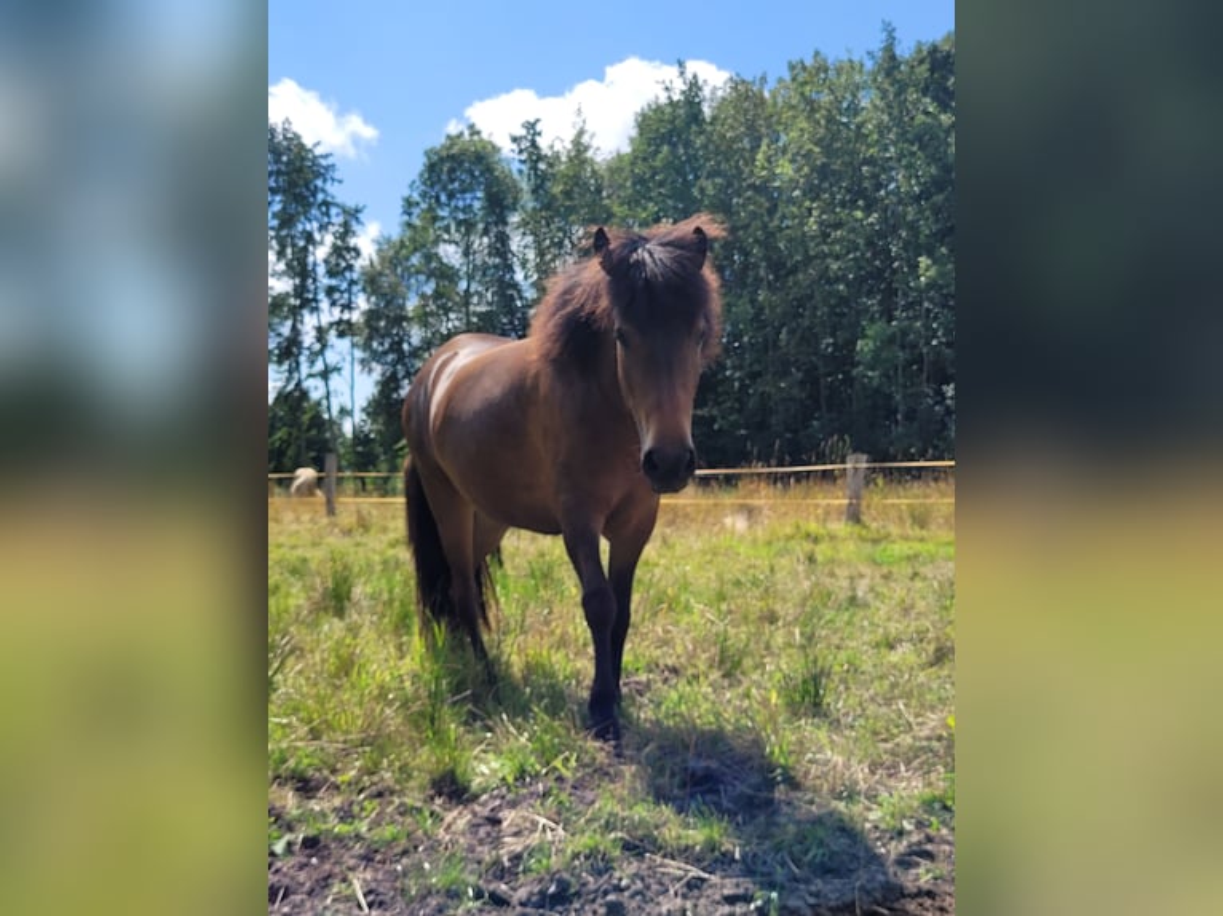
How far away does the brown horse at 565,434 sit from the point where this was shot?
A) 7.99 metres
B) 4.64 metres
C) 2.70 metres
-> C
